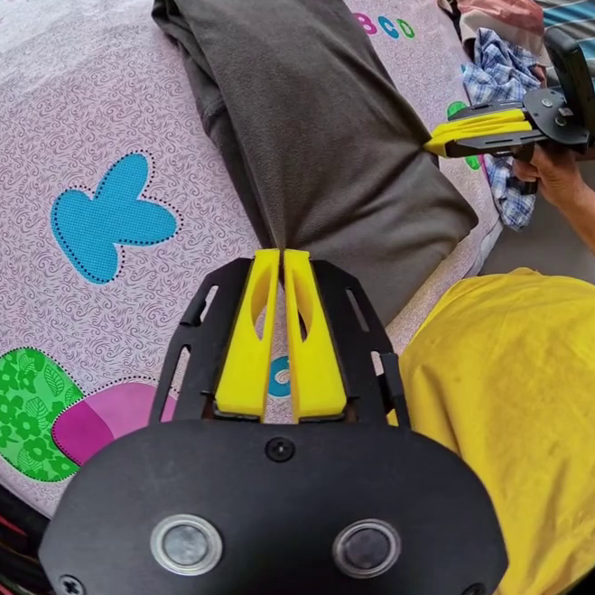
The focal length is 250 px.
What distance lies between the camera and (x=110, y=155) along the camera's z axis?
0.136 meters

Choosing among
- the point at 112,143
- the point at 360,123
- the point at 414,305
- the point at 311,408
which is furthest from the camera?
the point at 414,305

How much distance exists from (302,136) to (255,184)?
56 millimetres

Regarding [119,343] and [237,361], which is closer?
[237,361]

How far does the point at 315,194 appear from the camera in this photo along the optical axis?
195 millimetres

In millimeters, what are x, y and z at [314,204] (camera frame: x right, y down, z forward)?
(15, -76, 200)

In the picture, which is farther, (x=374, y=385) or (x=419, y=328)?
(x=419, y=328)

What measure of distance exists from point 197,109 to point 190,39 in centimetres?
6.4

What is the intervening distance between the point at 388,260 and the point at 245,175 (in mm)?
159

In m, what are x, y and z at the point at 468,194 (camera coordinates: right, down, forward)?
(0.303, -0.166, 0.364)

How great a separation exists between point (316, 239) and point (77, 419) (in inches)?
10.61

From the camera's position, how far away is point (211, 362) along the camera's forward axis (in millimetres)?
74

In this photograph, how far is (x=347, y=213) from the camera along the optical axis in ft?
0.702

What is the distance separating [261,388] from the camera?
0.071 meters

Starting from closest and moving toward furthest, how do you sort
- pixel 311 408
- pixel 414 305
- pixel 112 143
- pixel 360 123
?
1. pixel 311 408
2. pixel 112 143
3. pixel 360 123
4. pixel 414 305

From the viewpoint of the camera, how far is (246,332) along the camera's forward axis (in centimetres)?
8.4

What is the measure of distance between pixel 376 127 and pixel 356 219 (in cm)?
10.0

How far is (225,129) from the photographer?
0.497 ft

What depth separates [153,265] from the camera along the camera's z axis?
171 millimetres

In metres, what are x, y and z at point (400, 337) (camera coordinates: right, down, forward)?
(0.131, 0.053, 0.312)

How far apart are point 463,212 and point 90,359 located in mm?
427

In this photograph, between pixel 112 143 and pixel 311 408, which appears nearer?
pixel 311 408

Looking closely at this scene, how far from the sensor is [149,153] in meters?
0.150
